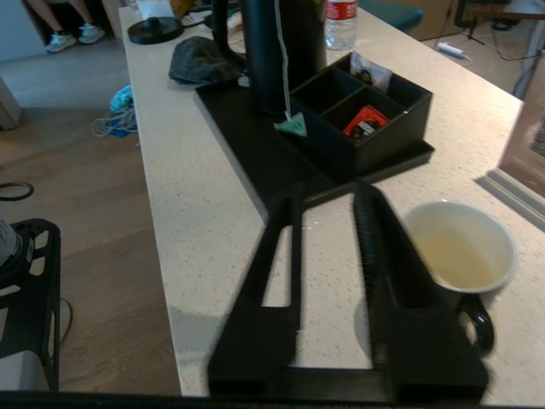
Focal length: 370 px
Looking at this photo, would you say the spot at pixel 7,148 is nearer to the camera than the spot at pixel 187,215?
Nope.

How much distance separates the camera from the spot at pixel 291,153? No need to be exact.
About 528 mm.

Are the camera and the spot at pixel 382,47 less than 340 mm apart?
Nope.

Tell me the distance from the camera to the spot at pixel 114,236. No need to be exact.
About 1591 mm.

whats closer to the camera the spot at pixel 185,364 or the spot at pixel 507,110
The spot at pixel 185,364.

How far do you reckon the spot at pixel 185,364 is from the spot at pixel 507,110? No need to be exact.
About 569 mm.

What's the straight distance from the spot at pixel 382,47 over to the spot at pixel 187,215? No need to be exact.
About 565 mm.

